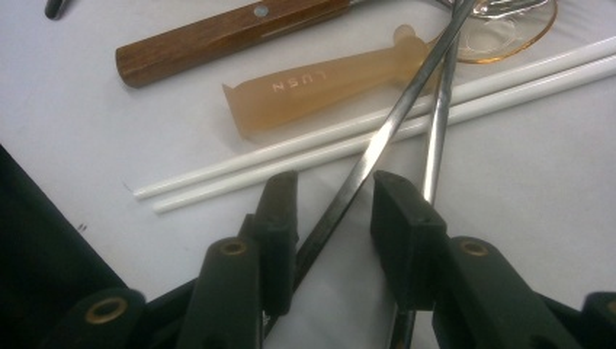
What's the depth of pixel [282, 54] in this frame? A rough figure will do. Answer: 0.13 m
What's the depth of pixel [282, 135] in this frame? A rough figure will do. Answer: 0.12 m
What's the depth of pixel [343, 207] in this frame? A rough figure will do. Answer: 0.11 m
What's the depth of the amber plastic spoon seen at [327, 83] in this frame? A rough figure will do. Answer: 0.11 m
What's the depth of pixel [528, 182] in this frame? A rough figure will do. Answer: 0.11 m
